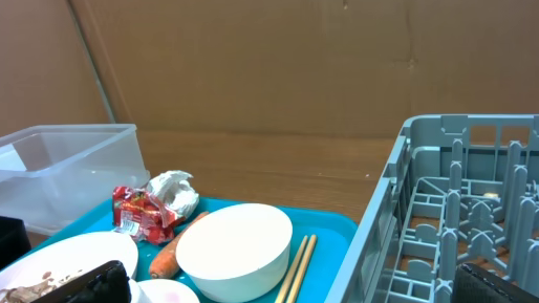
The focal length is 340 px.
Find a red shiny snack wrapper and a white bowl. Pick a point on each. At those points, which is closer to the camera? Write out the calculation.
Red shiny snack wrapper: pixel (144, 219), depth: about 45.5 cm
White bowl: pixel (233, 250), depth: about 34.4 cm
Comparison: 34.4 < 45.5
Closer to the camera: white bowl
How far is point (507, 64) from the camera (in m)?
0.501
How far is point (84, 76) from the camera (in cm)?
97.6
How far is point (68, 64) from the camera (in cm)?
93.3
